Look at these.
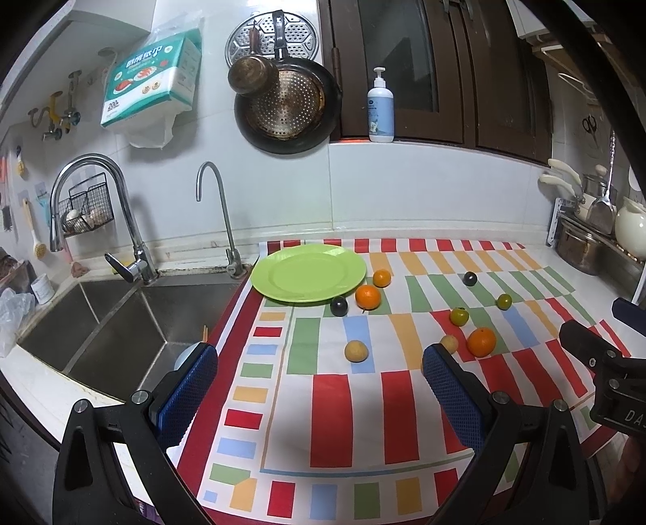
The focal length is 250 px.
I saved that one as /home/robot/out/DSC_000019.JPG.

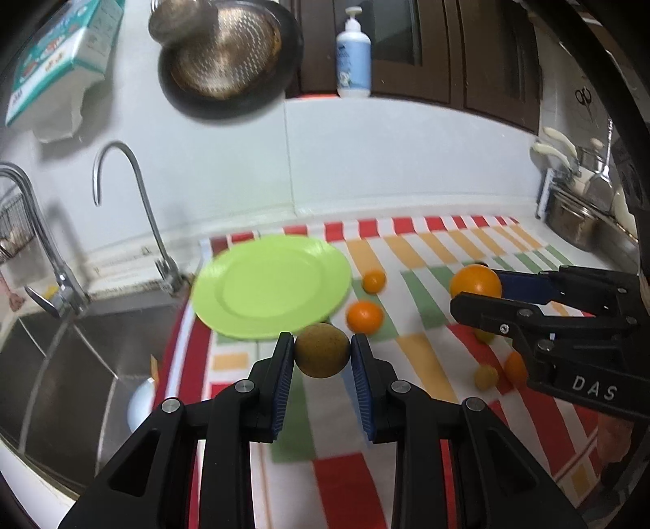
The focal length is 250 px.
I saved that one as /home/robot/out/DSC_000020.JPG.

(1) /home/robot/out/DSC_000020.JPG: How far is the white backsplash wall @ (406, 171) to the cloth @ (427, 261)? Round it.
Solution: 18 cm or so.
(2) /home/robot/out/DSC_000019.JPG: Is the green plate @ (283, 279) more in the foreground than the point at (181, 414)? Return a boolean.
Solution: false
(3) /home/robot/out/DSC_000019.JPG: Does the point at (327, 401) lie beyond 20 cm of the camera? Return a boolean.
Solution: true
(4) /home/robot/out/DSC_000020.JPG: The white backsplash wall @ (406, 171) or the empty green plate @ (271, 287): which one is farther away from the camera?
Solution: Probably the white backsplash wall.
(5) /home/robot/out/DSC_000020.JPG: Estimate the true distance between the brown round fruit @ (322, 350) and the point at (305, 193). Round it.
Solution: It's about 36 cm.
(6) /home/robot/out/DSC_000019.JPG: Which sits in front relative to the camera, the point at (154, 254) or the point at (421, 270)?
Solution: the point at (421, 270)
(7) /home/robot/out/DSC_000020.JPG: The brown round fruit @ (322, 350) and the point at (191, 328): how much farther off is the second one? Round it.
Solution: Depth difference is 17 cm.
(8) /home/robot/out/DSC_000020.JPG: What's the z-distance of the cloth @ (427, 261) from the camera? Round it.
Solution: 37 cm from the camera.
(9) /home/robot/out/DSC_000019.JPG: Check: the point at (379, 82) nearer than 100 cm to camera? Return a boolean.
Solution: true
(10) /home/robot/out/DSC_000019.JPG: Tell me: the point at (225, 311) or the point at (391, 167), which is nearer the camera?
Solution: The point at (225, 311) sits closer.
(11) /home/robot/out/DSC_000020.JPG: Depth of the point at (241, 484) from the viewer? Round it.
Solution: The point at (241, 484) sits about 4 cm away.
